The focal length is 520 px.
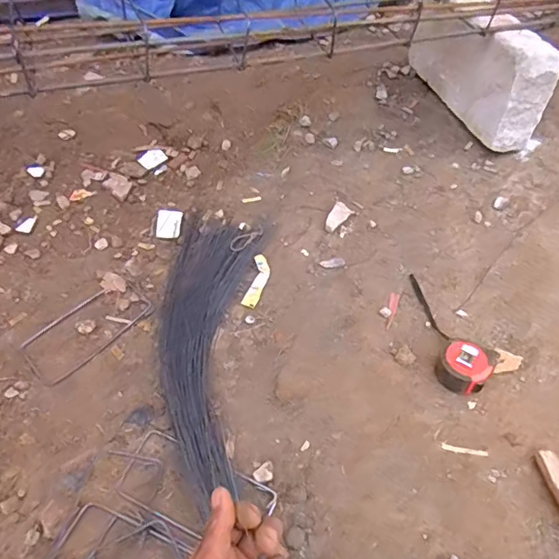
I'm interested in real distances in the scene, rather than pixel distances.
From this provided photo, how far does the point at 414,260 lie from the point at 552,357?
26.6cm

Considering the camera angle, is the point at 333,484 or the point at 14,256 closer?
the point at 333,484

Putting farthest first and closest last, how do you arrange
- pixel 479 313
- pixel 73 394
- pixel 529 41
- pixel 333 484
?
pixel 529 41 → pixel 479 313 → pixel 73 394 → pixel 333 484

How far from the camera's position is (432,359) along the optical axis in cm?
79.7

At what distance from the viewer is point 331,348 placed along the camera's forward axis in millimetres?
792

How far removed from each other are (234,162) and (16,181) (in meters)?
0.421

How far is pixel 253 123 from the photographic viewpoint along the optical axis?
116.0 cm

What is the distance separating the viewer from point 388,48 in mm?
1326

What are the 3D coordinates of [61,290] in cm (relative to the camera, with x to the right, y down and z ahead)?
(-35.6, 1.7, 85.1)

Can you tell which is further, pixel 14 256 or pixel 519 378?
pixel 14 256

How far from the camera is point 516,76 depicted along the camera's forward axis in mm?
996

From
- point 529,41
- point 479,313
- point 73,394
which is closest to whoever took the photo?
point 73,394

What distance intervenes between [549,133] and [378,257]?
1.814ft

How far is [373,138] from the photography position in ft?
3.732

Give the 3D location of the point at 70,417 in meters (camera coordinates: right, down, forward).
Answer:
(-0.289, 0.191, 0.722)

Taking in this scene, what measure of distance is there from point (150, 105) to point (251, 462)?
2.725ft

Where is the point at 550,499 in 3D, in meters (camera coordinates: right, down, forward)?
(0.344, 0.279, 0.663)

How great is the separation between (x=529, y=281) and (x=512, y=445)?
30.5 centimetres

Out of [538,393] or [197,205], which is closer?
[538,393]

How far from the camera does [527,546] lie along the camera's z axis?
63.0 centimetres

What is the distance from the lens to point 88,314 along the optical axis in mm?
826

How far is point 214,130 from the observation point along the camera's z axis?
1.140 m

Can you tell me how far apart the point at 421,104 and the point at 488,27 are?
0.753 feet
